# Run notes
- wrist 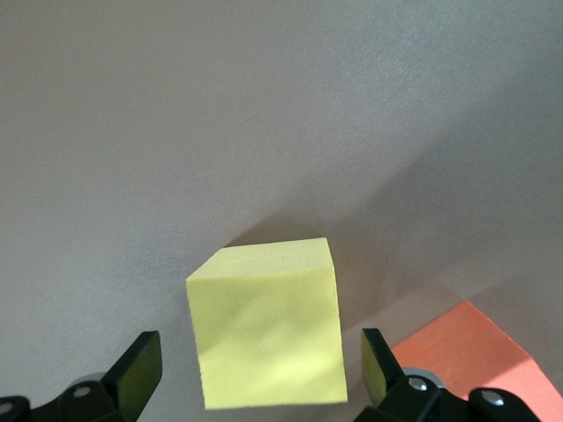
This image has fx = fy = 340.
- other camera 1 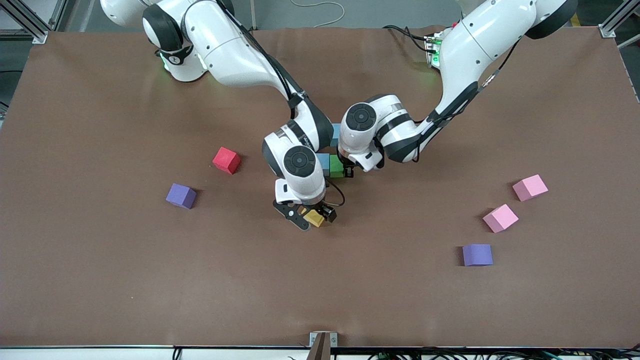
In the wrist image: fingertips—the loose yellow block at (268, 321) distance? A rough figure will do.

~3 centimetres

